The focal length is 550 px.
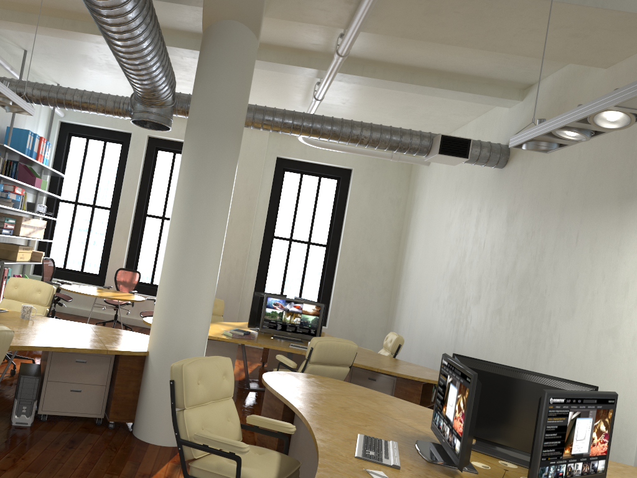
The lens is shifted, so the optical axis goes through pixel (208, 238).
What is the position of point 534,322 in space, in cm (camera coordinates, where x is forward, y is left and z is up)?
(593, -350, -89)

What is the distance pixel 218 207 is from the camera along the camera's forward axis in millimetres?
4800

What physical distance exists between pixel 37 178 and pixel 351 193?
6.16 m

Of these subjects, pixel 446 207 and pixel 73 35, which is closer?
pixel 73 35

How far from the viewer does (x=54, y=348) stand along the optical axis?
4357 mm

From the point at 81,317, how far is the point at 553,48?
9000 millimetres

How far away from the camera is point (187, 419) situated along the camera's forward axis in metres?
3.20

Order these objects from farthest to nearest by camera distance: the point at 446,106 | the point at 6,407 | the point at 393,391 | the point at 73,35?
the point at 446,106
the point at 73,35
the point at 393,391
the point at 6,407

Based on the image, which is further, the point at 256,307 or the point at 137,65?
the point at 256,307

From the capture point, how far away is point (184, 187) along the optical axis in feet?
15.8

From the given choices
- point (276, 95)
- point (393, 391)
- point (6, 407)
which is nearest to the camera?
point (6, 407)

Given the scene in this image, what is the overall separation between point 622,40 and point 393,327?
22.3 feet

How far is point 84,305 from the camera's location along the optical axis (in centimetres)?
1143

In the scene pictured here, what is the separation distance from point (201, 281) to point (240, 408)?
2265 millimetres

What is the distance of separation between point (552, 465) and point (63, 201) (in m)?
10.5

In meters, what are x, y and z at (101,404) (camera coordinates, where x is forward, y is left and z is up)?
(4.91, 0.95, -1.48)

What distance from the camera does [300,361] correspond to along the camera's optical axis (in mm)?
8537

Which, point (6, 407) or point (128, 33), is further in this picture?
point (6, 407)

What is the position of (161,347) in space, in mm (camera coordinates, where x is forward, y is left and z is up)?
(4744, 403, -934)

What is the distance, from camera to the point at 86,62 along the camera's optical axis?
29.6ft

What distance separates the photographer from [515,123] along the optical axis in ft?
23.4

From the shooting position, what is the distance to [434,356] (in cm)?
845

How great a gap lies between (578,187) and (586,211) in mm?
325
